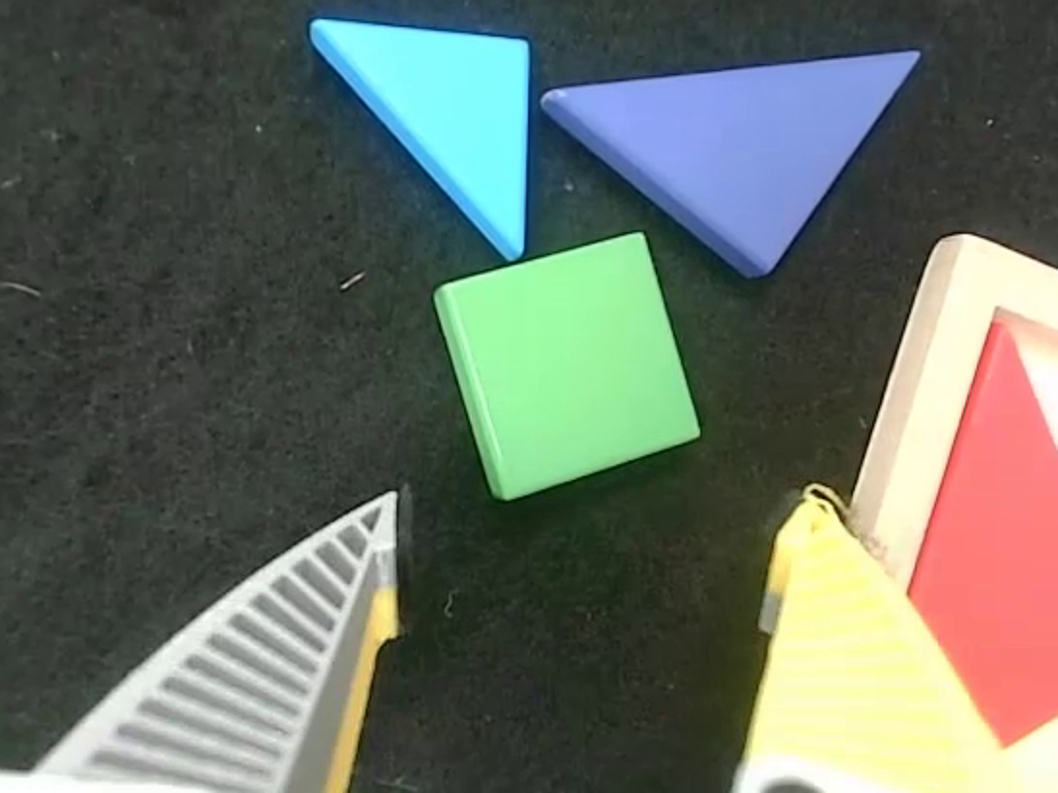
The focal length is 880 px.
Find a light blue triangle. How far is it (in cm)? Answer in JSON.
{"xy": [445, 107], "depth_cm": 13.6}
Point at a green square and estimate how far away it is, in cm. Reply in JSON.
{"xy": [569, 366], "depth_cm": 13.9}
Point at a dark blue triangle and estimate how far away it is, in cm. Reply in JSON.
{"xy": [735, 138], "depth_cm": 14.4}
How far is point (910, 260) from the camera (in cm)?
15.8
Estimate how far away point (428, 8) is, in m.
0.14
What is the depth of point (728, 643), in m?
0.15
